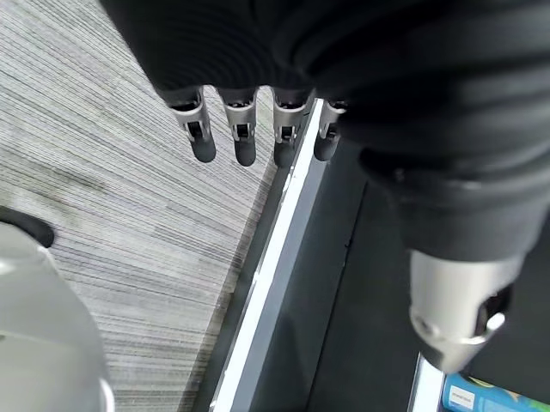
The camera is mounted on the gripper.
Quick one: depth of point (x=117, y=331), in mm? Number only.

595

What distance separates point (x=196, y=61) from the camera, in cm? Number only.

6.8

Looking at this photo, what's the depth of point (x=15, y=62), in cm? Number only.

46.2

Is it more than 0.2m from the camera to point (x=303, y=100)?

No.

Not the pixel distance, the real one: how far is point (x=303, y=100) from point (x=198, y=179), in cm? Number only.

61.5

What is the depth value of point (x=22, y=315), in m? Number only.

0.188

